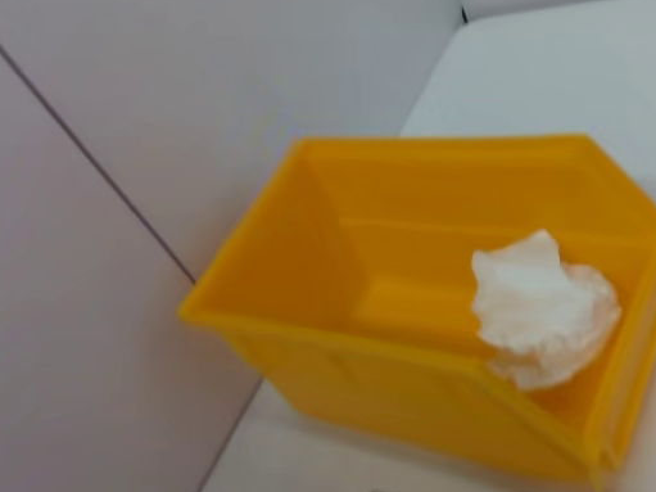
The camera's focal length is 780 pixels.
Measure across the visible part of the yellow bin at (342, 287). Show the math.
True span ≈ 16.7 cm
Edges: (392, 435), (474, 139)
Span in the image = √((474 − 392)² + (435 − 139)²) = 307 px
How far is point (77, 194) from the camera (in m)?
0.409
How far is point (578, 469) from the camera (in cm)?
34.5
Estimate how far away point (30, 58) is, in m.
0.383
